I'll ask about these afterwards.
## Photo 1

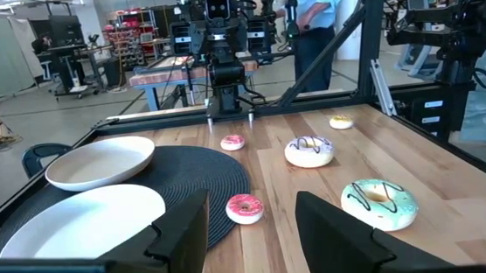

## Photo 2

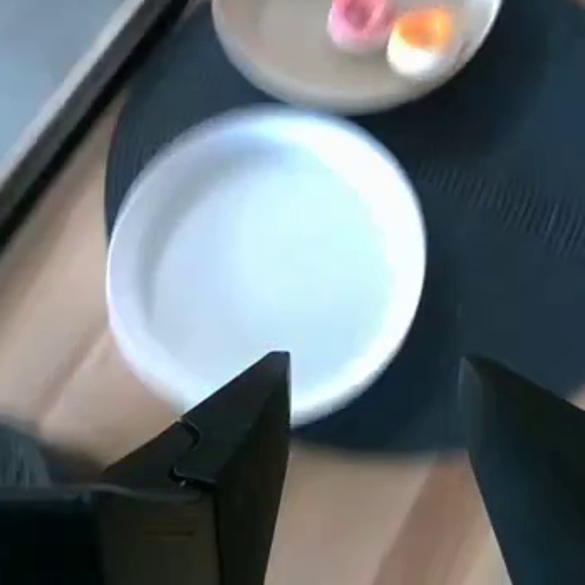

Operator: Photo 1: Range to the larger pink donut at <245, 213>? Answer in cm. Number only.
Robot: 35.7
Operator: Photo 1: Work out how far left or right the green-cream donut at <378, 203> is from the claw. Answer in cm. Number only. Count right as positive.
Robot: 16.1
